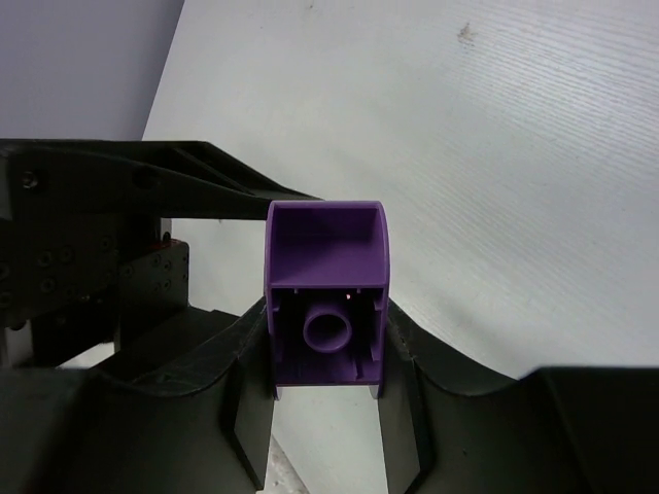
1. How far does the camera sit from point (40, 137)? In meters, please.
The camera is 0.65 m from point (40, 137).
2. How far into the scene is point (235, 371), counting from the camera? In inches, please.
Somewhere near 3 in.
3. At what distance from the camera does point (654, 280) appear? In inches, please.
It's roughly 9 in from the lens.
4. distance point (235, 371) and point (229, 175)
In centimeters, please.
Around 13 cm.
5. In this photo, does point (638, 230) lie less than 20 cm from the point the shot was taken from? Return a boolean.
False
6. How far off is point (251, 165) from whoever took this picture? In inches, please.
19 in from the camera.
